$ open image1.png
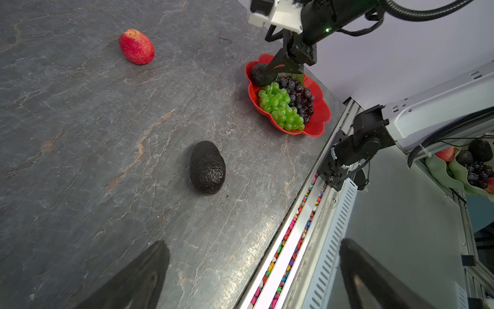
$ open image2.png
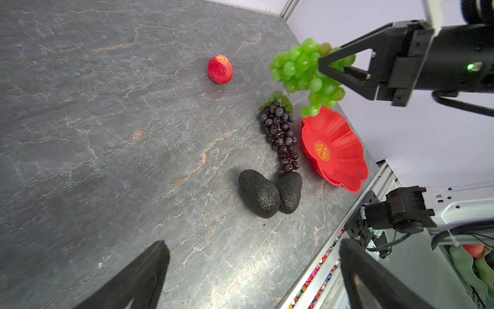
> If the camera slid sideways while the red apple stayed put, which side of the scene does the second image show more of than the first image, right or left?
left
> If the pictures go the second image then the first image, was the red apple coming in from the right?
yes
